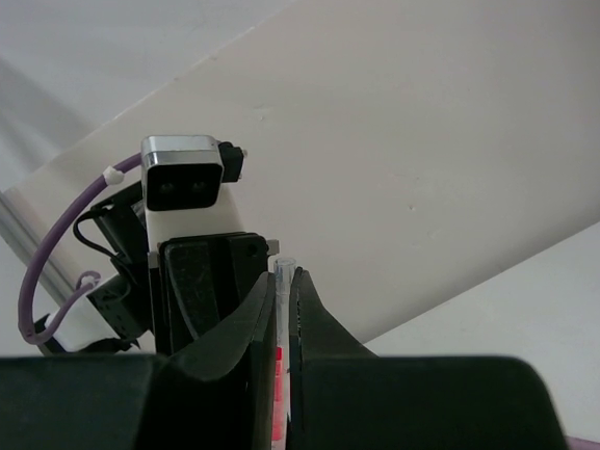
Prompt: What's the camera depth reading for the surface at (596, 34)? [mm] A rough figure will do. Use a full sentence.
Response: Seen from the camera, the surface at (596, 34) lies at a depth of 636 mm.

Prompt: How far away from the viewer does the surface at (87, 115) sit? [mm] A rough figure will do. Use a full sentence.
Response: Along the camera's viewing axis, the surface at (87, 115) is 692 mm out.

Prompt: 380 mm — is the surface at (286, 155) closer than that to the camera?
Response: No.

